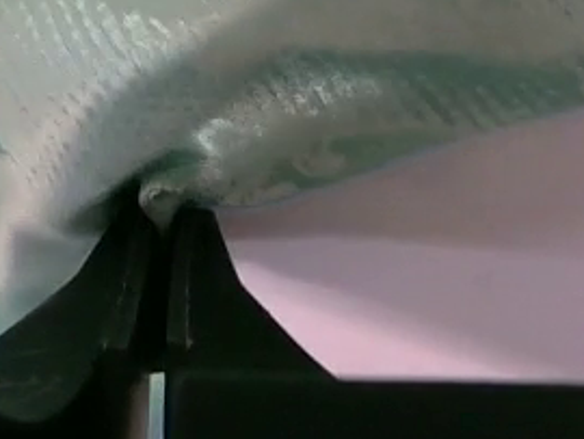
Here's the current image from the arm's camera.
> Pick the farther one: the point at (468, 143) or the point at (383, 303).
the point at (383, 303)
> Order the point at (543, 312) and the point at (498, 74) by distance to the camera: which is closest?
the point at (498, 74)
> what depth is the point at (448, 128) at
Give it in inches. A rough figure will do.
roughly 5 in
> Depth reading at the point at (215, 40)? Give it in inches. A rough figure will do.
roughly 5 in
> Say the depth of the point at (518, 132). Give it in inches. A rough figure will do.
roughly 4 in
